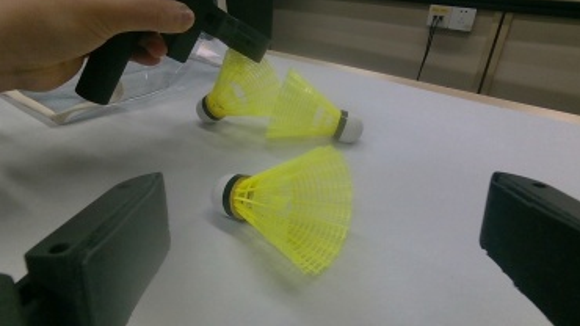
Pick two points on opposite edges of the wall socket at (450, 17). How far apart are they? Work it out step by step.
Actual size ≈ 16.9 cm
Edges: (429, 15), (474, 20)
Size in pixels = sqrt((474 - 429)^2 + (20 - 15)^2) = 45 px
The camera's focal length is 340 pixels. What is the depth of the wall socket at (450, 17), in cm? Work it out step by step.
Depth = focal length * actual size / size in pixels = 340 * 16.9 / 45 = 127.7 cm
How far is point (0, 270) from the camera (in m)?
0.172
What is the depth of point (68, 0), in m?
0.195
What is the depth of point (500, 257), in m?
0.087
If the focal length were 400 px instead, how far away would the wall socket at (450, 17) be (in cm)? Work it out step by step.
Depth = focal length * actual size / size in pixels = 400 * 16.9 / 45 = 150.2 cm
